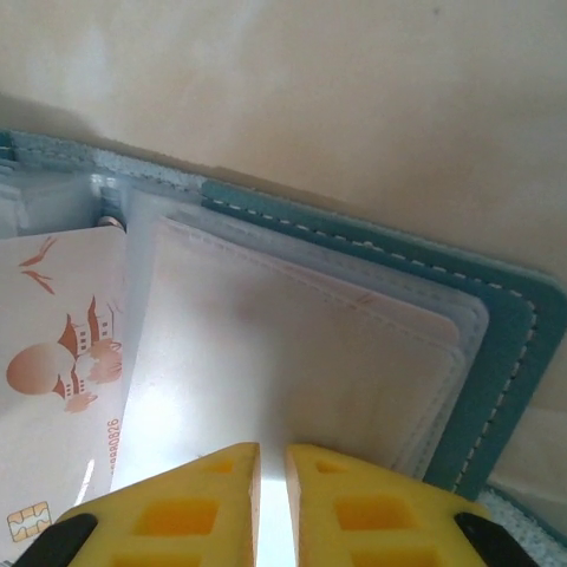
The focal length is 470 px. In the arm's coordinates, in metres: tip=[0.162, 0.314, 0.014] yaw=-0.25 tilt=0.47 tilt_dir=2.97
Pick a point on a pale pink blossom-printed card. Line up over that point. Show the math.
Pale pink blossom-printed card: at (10, 408)
Spot straight below the gripper: (278, 462)
Offset right in the image: about -0.047 m
Offset up in the image: about 0.013 m
Image right, in the arm's axes = (cos(yaw), sin(yaw)) = (cos(-0.25), sin(-0.25)) = (0.969, -0.247)
Image up, in the arm's axes = (-sin(yaw), cos(yaw)) = (0.247, 0.969)
Move = offset right * image right + offset up * image up = -0.047 * (0.969, -0.247) + 0.013 * (0.247, 0.969) = (-0.042, 0.024) m
Target = tip + move = (0.162, 0.314) + (-0.042, 0.024) = (0.120, 0.338) m
Distance to move = sqrt((-0.042)^2 + 0.024^2) = 0.048 m
Lined up to begin with (within 0.02 m)? 0.048 >= 0.02, so no
